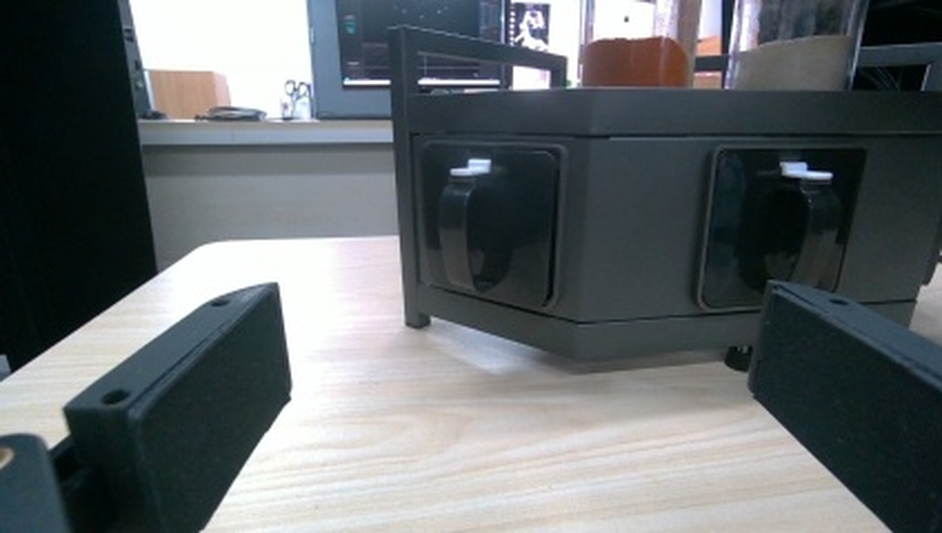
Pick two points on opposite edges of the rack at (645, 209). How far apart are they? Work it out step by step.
Actual span ≈ 11.8 cm
Opposite edges: (640, 353), (672, 89)
Span in the image = √((672 − 640)² + (353 − 89)²) = 266 px
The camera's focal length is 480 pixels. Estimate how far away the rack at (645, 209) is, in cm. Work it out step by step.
Depth = focal length × actual span / span in the image = 480 × 11.8 / 266 = 21.3 cm
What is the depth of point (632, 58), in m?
0.254
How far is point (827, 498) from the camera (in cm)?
15.6
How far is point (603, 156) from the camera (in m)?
0.197
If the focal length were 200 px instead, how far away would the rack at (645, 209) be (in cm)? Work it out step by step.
Depth = focal length × actual span / span in the image = 200 × 11.8 / 266 = 8.9 cm
